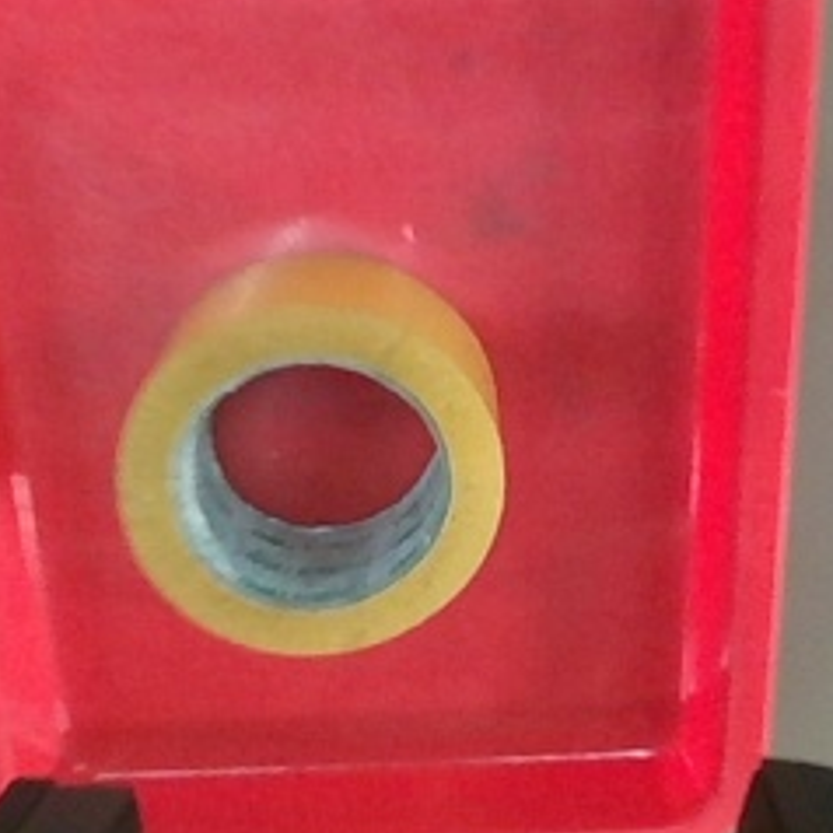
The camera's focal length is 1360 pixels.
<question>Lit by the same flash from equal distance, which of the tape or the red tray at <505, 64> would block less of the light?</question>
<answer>the tape</answer>
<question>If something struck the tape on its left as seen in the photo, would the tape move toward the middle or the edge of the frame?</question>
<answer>the middle</answer>
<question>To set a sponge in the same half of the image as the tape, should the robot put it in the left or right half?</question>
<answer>left</answer>
